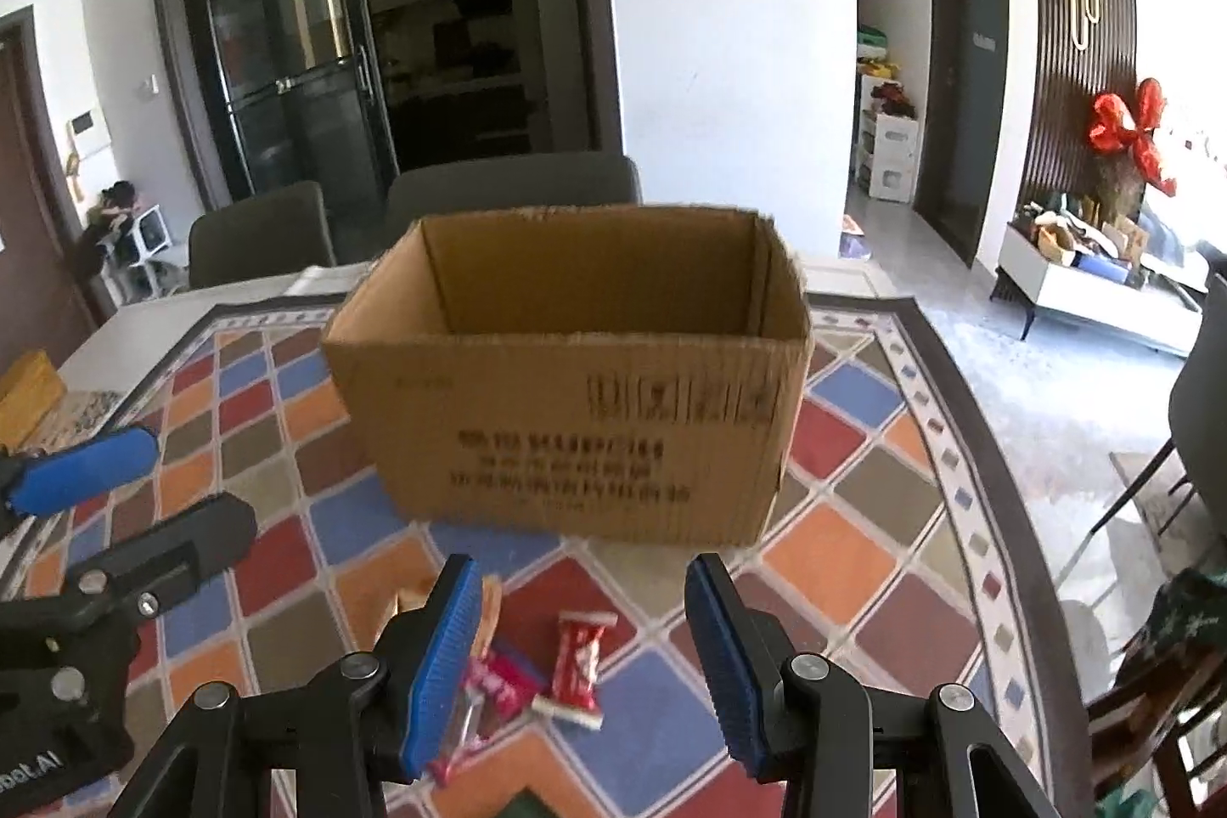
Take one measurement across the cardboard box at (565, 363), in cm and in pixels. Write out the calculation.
True size ≈ 20.1 cm
Opposite edges: (556, 531), (574, 209)
Size in the image = √((574 - 556)² + (531 - 209)²) = 323 px
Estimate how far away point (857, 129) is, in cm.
277.9
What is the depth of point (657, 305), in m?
0.349
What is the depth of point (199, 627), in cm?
27.2
